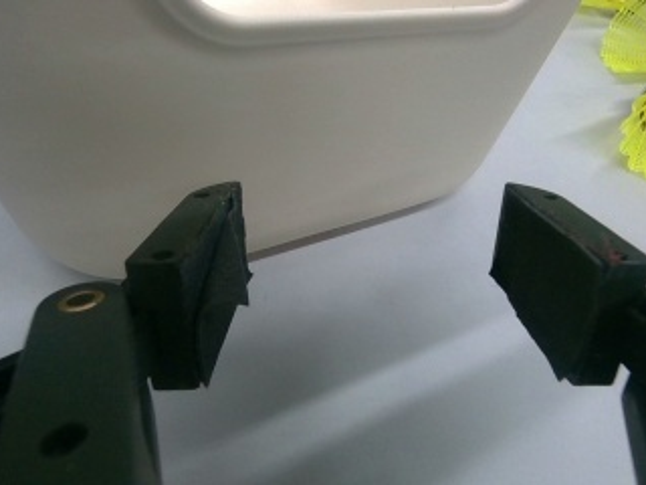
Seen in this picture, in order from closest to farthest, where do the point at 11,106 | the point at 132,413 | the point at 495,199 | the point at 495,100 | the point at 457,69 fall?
the point at 132,413, the point at 11,106, the point at 457,69, the point at 495,100, the point at 495,199

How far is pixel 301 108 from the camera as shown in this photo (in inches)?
4.03

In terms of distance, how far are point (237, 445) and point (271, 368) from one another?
0.02m

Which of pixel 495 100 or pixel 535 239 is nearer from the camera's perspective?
pixel 535 239

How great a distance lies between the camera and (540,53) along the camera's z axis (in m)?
0.13

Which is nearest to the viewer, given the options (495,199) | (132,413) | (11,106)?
(132,413)

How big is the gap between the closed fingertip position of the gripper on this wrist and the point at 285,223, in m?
0.04

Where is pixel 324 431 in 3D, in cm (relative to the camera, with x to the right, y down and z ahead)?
(0.0, 5.3, 12.2)

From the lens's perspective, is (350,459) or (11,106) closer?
(11,106)

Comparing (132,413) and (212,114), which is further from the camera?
(212,114)

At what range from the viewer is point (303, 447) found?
11.9 centimetres

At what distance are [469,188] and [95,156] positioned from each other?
151 mm

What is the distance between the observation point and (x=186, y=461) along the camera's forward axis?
0.372 feet

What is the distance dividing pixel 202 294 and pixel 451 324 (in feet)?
0.32

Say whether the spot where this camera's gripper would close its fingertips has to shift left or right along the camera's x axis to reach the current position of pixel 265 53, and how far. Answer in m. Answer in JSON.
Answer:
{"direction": "left", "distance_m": 0.022}

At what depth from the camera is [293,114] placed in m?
0.10

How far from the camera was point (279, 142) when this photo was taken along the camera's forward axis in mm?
109

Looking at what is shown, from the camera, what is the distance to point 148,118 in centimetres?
9.0

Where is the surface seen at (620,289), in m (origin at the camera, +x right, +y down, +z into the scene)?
(0.051, 0.008, 0.072)

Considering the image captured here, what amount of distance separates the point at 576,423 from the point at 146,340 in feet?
0.43

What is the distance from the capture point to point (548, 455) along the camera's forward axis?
0.13 meters

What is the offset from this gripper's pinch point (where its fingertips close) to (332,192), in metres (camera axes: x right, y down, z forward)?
(-0.008, -0.011, 0.032)

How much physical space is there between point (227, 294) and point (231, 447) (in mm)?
48

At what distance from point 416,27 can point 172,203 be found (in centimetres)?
6.8

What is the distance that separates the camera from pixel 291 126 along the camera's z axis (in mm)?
106

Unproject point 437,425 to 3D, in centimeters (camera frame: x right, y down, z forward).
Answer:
(3.4, 5.4, 12.7)

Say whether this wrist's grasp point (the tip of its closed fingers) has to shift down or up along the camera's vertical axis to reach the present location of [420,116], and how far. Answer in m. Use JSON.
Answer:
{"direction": "up", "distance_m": 0.032}
